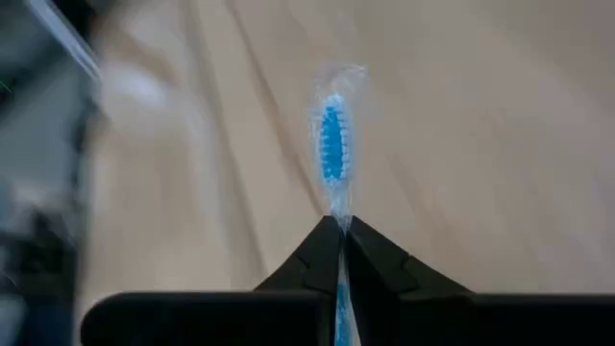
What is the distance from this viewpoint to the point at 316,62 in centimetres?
22.0

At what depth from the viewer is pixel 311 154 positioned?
19.6 cm

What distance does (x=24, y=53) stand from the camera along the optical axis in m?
0.52

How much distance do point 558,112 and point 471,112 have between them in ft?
0.12

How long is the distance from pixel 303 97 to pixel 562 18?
0.479 feet

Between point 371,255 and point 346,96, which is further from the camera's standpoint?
point 346,96

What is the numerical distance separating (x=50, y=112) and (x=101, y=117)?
14.4 cm

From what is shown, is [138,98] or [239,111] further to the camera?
[138,98]

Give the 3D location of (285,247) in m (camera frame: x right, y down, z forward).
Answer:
(-0.013, 0.043, 0.182)

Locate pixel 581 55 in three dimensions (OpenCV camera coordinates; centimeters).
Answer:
(12.7, -5.6, 14.3)

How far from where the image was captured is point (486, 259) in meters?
0.13

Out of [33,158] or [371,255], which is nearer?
[371,255]

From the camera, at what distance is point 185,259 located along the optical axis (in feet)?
0.71

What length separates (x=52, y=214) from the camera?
31.1cm

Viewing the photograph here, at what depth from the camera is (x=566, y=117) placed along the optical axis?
0.451ft

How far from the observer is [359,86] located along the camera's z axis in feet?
0.64

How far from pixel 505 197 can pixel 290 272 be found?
4.66 inches
